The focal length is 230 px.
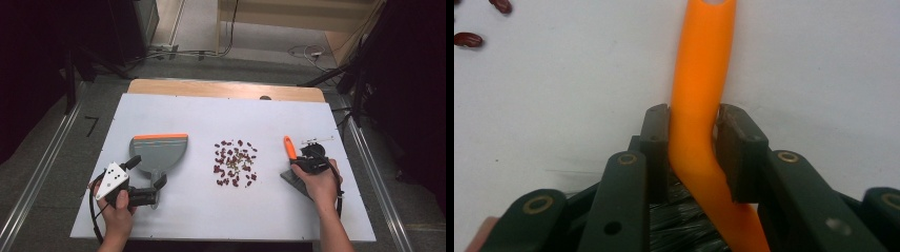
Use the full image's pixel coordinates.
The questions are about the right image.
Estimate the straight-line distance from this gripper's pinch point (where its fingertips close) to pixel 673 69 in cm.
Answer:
3.7

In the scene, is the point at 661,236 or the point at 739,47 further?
the point at 739,47

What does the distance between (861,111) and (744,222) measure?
8.0cm

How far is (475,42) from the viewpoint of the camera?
0.123 metres

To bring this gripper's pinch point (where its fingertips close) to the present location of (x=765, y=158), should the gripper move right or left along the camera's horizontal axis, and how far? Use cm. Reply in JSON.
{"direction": "right", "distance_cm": 1.9}

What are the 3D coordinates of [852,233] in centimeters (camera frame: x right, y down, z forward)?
(3.4, 2.1, 4.5)

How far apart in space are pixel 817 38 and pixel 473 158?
18.3 centimetres

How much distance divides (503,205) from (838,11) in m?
0.193

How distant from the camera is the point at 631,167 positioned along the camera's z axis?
0.217ft

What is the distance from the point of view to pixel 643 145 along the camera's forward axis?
0.072 metres

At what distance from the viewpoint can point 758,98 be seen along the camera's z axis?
0.366ft

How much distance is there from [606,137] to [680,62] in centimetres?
5.1

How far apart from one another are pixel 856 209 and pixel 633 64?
10.6cm

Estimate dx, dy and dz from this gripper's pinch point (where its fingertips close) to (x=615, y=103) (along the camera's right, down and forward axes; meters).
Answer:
(-0.039, -0.018, 0.002)

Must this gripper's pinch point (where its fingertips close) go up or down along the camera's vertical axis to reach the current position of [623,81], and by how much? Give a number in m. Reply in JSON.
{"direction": "up", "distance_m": 0.029}

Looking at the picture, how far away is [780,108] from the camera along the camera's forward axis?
0.110 metres

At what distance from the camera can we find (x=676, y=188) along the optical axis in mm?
92

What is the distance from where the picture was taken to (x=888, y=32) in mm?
116

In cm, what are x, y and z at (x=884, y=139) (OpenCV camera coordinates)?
(9.6, 0.6, 10.5)

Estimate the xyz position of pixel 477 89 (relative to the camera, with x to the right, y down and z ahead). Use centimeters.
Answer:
(-10.5, -1.9, 11.9)

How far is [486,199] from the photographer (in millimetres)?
107

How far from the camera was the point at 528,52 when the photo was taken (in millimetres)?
122

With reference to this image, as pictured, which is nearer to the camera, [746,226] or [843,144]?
[746,226]

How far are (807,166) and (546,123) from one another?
114 mm

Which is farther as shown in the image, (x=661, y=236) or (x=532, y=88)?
(x=532, y=88)
